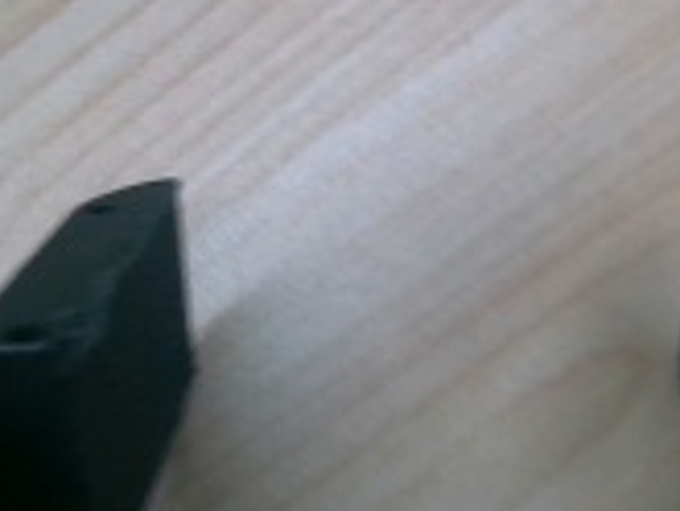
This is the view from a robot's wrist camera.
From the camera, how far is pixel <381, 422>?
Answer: 10.6 centimeters.
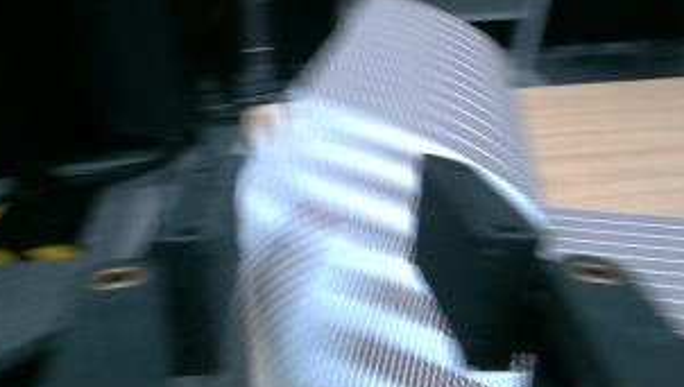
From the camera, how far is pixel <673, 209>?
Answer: 41.8 centimeters.
